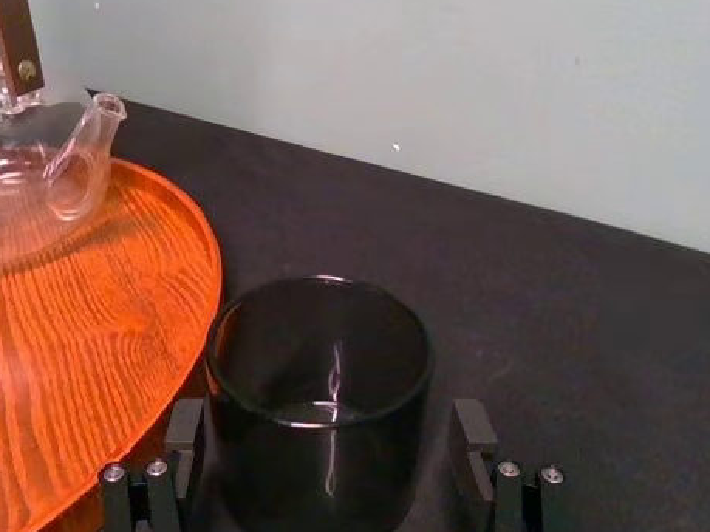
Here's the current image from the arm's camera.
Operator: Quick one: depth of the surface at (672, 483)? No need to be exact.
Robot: 22 centimeters from the camera.
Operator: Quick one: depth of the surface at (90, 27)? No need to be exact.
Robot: 52 centimeters from the camera.
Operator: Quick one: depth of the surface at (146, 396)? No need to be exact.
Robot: 24 centimeters from the camera.
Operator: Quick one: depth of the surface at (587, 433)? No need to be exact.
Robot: 24 centimeters from the camera.
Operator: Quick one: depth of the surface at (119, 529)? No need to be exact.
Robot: 14 centimeters from the camera.
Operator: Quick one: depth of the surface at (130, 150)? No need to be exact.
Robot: 44 centimeters from the camera.
